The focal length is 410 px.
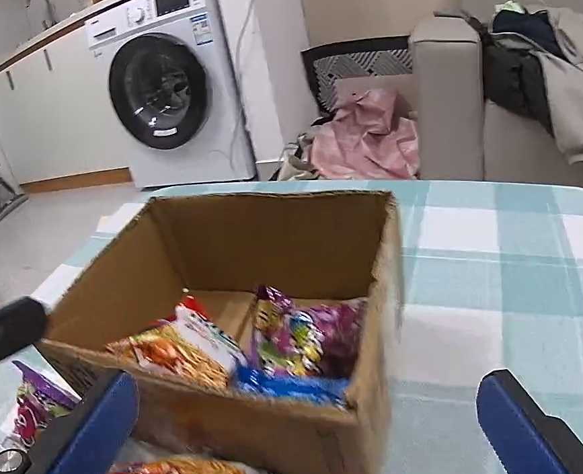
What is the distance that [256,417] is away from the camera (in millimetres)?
162

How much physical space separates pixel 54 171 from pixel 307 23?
1723 mm

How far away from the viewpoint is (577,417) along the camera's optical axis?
8.15 inches

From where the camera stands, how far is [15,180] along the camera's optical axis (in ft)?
8.01

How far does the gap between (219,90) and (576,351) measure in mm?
1608

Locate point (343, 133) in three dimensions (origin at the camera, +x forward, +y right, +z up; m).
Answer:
(1.800, 0.229, 0.464)

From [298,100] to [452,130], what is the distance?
81.9 centimetres

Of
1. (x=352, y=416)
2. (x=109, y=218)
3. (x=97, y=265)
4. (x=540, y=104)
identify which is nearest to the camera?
(x=352, y=416)

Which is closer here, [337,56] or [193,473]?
[193,473]

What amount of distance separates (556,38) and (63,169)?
254.6 cm

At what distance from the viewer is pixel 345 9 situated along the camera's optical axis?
1795 millimetres

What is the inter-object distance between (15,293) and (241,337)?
5.420 ft

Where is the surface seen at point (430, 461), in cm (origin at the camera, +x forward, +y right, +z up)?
(21.6, 8.5, -13.7)

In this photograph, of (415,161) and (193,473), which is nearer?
(193,473)

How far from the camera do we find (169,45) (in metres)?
1.49

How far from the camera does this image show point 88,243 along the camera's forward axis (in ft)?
1.93

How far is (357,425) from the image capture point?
0.14 metres

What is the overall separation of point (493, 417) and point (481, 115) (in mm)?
1229

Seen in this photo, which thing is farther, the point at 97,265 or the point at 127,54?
the point at 127,54

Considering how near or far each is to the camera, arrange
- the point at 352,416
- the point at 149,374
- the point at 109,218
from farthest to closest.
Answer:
the point at 109,218
the point at 149,374
the point at 352,416

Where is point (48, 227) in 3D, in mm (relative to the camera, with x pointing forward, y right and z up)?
(1956, -1316, 66)

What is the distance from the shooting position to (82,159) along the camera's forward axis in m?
2.11

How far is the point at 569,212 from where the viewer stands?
1.288 ft
